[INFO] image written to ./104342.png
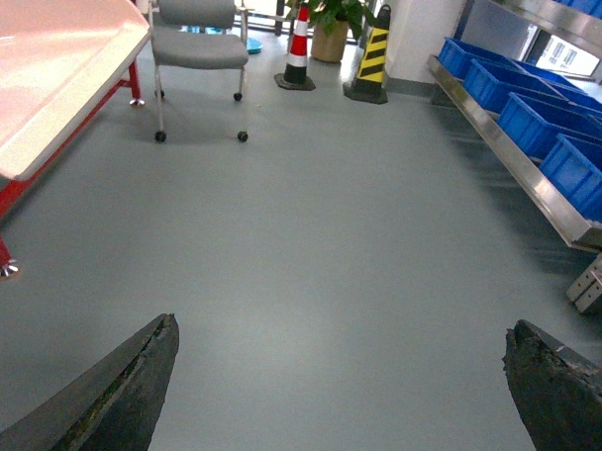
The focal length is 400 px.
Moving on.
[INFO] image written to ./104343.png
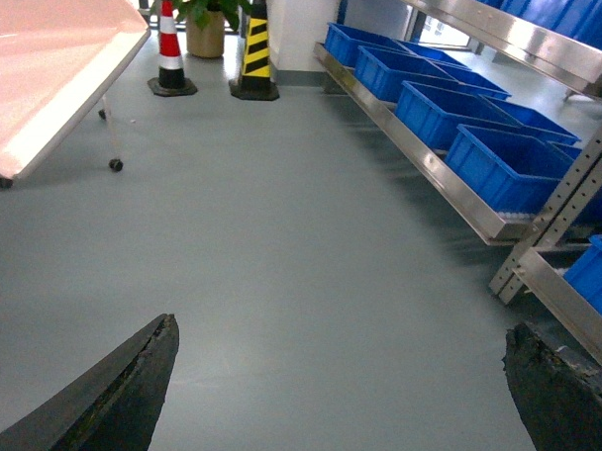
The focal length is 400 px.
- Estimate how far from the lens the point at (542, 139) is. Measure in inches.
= 70.2
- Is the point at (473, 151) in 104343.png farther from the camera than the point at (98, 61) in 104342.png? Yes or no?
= yes
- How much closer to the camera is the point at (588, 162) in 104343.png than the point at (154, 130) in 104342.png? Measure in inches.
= 41.3
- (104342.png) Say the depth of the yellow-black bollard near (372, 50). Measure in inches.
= 113.3
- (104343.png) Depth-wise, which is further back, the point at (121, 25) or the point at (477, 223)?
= point at (477, 223)
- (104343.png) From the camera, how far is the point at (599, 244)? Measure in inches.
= 42.7
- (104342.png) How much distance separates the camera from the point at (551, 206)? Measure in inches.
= 62.3
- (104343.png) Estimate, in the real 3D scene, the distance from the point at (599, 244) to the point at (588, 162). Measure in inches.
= 10.8
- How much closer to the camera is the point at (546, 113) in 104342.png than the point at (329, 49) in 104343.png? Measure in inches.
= 20.8
